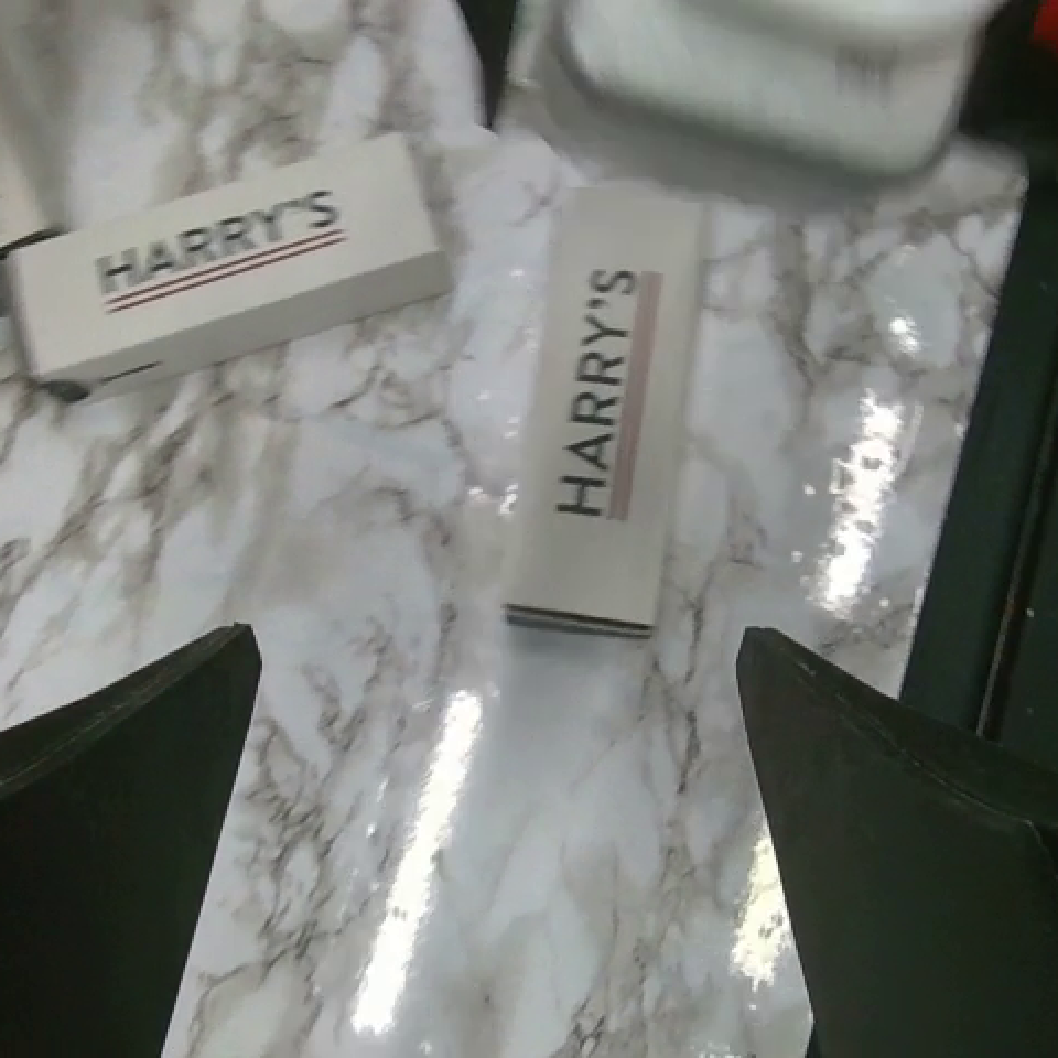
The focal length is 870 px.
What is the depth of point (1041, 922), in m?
0.063
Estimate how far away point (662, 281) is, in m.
0.324
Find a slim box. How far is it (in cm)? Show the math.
Location: (627, 263)
Opposite edges: (578, 629), (639, 192)
Apparent span = √((639 − 578)² + (629 − 192)²) = 441 px
True span ≈ 17.1 cm
Depth = focal length × true span / apparent span = 870 × 17.1 / 441 = 33.7 cm
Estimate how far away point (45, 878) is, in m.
0.086
